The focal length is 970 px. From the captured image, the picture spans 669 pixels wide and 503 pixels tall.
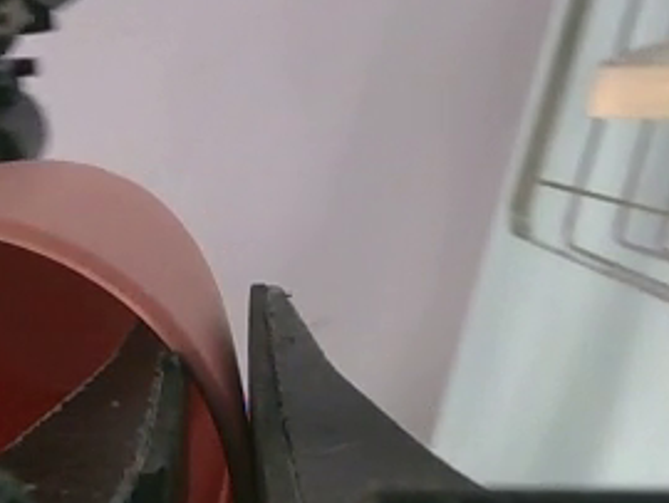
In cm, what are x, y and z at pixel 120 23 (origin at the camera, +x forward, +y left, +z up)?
(85.1, 19.4, 20.6)

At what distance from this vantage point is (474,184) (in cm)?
94.6

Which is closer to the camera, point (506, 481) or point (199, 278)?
point (506, 481)

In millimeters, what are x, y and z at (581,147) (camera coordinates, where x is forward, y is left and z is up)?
(737, -181, 78)

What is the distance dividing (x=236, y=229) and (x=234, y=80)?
5.44 inches

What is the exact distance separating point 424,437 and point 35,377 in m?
0.820

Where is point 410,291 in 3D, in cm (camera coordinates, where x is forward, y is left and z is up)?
(95.0, -7.0, -3.7)

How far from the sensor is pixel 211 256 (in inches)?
35.60

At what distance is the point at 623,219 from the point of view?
663 millimetres

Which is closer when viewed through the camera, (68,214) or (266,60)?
(68,214)

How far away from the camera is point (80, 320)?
182mm

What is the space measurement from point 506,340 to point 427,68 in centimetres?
27.3

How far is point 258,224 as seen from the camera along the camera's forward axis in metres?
0.909

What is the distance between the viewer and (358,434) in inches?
3.36

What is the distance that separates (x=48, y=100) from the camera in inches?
33.38

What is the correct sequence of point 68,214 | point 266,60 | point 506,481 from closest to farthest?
point 506,481
point 68,214
point 266,60

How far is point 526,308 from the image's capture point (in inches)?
30.80

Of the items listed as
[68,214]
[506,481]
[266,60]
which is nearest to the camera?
[506,481]

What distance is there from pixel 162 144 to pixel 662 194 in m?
0.445

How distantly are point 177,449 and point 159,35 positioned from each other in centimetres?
82.2

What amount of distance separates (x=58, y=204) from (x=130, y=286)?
0.027m

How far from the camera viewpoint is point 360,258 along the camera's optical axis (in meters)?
0.935
